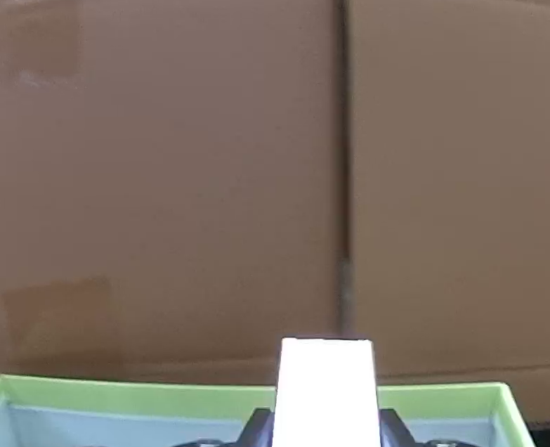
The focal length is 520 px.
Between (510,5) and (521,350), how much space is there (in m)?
0.19

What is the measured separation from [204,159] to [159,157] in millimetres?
23

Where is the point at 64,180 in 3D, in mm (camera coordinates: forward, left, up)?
(255, 108, 25)

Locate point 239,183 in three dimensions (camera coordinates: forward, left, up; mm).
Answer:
(258, 18, 20)

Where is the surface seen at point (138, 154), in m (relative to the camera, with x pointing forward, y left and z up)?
(0.255, 0.068, 0.035)

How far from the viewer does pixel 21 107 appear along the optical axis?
0.25 meters

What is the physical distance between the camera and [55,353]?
267 millimetres

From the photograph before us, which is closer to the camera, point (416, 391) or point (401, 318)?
point (416, 391)

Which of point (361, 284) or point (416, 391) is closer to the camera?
point (416, 391)

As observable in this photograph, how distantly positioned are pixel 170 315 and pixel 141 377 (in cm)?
4.0

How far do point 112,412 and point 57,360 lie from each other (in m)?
0.05

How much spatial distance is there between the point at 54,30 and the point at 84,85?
3.7 centimetres

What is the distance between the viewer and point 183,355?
0.881ft

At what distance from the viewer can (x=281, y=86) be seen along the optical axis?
0.824ft

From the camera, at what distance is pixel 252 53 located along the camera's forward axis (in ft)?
0.82

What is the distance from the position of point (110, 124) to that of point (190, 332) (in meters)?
0.12

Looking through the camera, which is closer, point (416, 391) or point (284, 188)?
point (416, 391)

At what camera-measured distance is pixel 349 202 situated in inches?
10.07

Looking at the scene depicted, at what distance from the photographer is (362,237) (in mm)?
256

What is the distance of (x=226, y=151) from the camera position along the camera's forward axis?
256 millimetres

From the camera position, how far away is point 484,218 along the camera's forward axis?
0.26m
